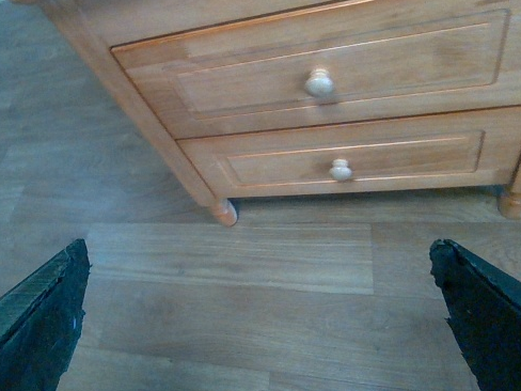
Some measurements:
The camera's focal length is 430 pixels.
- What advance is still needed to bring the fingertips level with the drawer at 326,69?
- 30.1cm
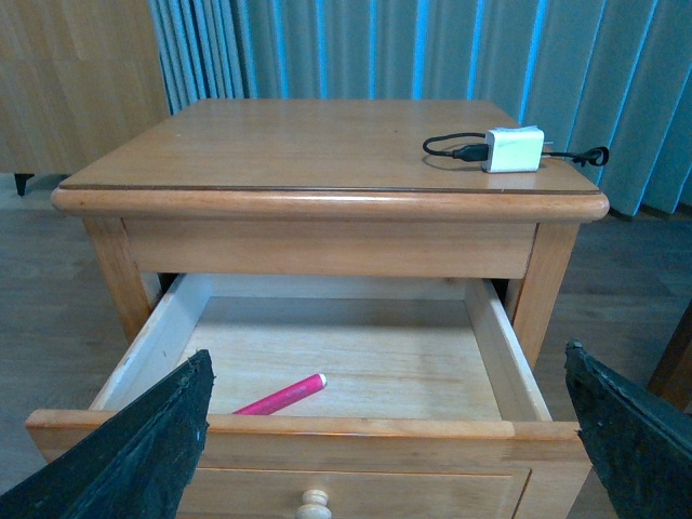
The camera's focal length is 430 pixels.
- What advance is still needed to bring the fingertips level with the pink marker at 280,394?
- 22.2cm
